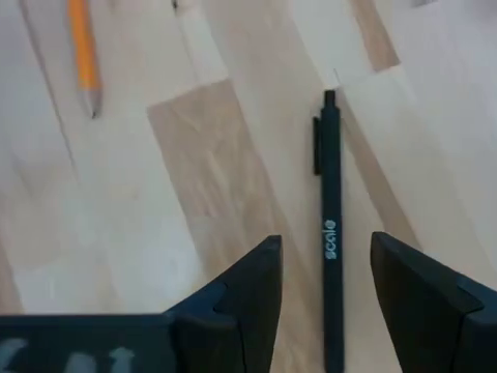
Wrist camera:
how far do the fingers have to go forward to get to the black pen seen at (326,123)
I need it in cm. 7.6
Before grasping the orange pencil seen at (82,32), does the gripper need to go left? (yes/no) Yes.
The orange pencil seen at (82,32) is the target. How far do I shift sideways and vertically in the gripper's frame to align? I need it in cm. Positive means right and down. -12.5, -7.4
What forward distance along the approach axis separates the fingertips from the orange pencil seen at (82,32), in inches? 4.0
